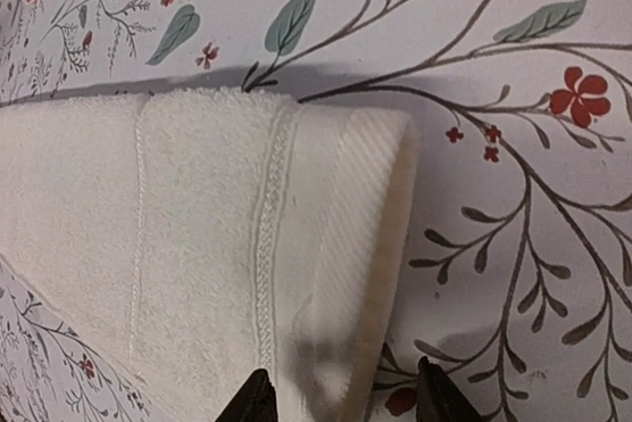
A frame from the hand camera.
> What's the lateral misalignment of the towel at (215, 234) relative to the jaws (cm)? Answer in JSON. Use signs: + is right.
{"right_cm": -4.0}
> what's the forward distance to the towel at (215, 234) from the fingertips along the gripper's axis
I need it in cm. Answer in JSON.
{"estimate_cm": 3.5}
